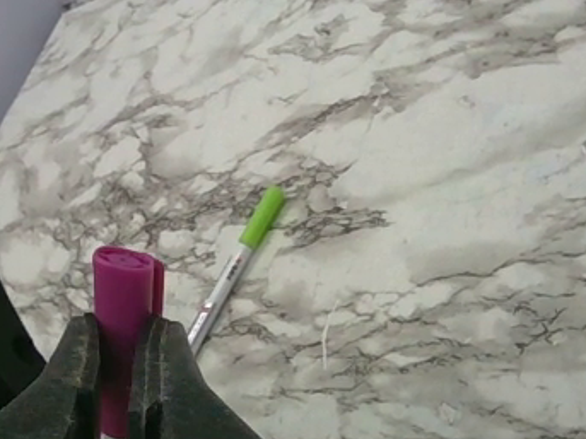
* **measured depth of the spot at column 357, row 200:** 17.4 in.
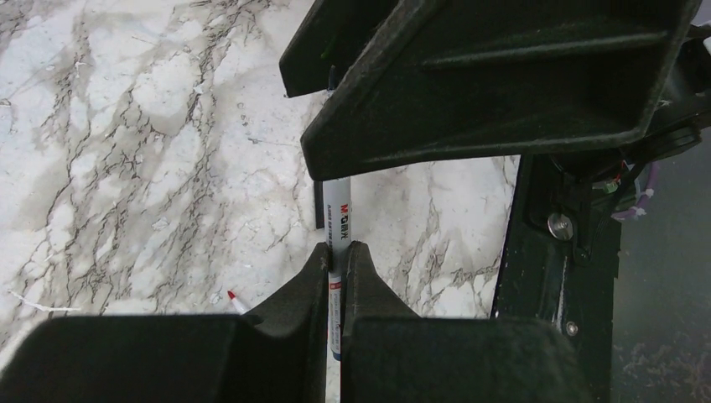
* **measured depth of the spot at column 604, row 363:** 12.7 in.
